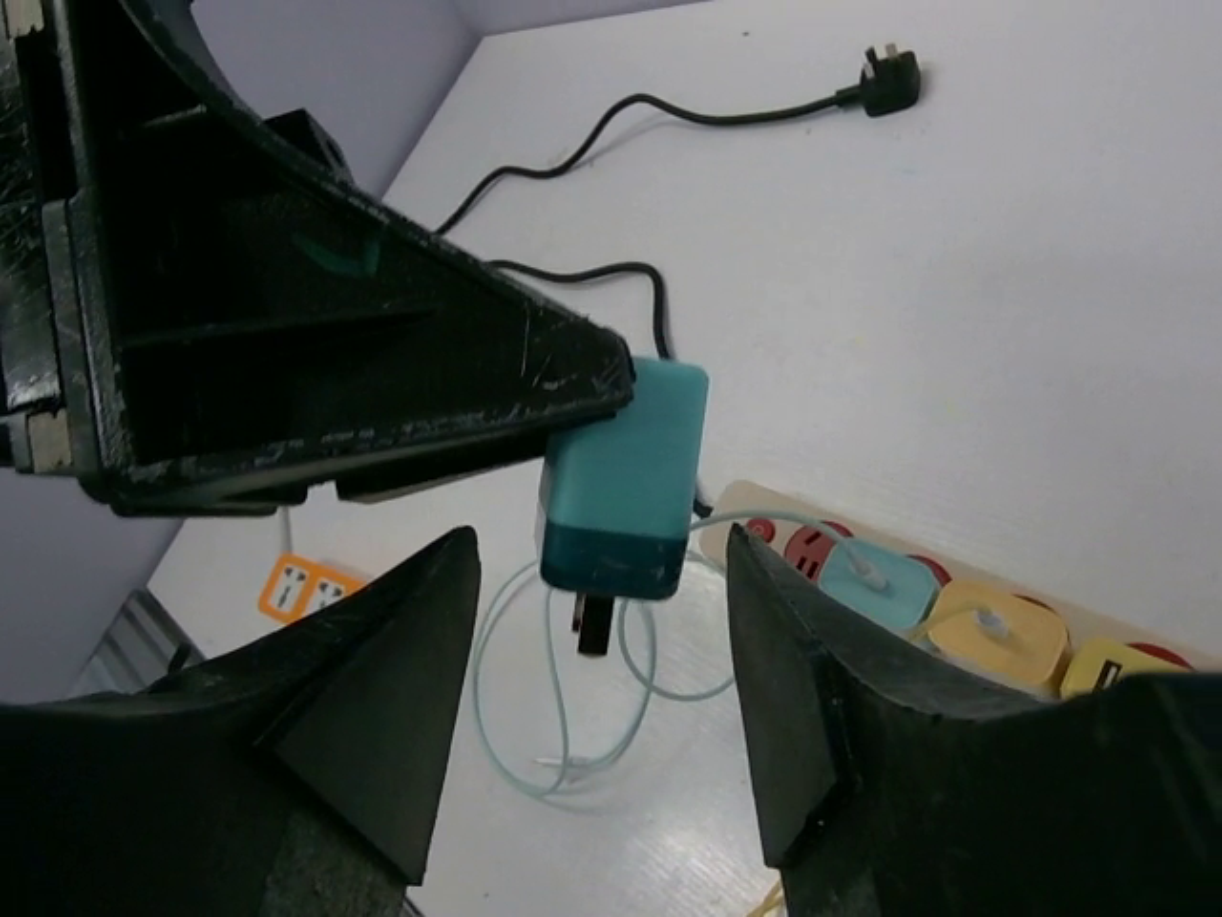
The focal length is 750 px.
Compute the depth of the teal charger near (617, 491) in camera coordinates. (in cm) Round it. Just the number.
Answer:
13
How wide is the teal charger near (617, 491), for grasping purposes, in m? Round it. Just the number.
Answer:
0.03
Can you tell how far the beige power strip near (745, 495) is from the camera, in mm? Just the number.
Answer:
392
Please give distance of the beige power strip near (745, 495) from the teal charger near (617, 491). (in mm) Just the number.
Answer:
266
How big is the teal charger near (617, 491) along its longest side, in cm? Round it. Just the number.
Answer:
4
